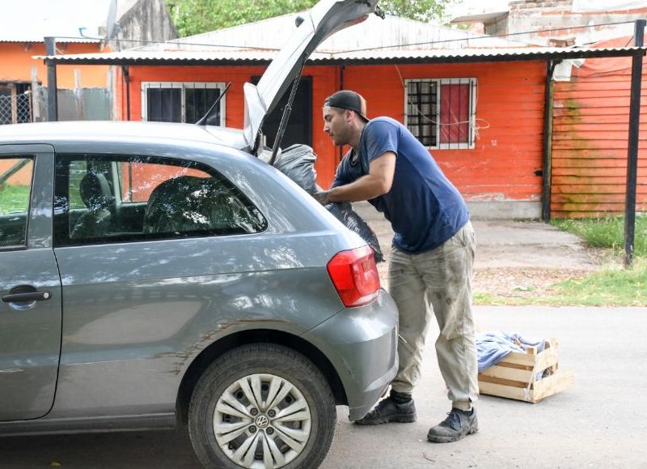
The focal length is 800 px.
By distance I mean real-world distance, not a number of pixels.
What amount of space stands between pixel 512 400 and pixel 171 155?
2773 millimetres

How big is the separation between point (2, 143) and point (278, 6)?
25.2 meters

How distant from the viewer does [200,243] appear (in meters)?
3.64

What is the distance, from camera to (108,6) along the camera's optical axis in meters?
20.5

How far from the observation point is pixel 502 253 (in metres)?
11.1

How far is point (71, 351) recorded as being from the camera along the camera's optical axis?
3568 millimetres

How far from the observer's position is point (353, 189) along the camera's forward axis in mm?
4207

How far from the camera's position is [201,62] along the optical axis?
11945 millimetres

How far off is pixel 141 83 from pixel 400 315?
10.8m

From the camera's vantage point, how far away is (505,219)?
1437 cm

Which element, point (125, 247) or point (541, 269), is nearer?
point (125, 247)

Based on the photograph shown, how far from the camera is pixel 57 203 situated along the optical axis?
3646 millimetres

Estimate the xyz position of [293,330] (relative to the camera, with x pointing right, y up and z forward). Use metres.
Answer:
(-0.14, -0.44, 3.63)

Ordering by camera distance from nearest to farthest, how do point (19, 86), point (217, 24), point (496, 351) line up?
point (496, 351), point (19, 86), point (217, 24)

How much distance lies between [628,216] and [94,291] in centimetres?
796

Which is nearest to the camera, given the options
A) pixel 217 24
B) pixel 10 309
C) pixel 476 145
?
pixel 10 309

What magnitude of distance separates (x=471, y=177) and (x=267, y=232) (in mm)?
11100

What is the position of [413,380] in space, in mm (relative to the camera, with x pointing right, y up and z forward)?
(532, -859, 4730)

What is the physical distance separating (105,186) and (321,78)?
1077cm

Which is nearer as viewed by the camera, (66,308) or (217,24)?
(66,308)

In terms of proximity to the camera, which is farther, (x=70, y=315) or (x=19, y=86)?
(x=19, y=86)

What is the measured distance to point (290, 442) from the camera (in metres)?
3.72

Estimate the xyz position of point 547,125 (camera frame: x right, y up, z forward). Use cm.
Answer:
(395, 193, 1415)
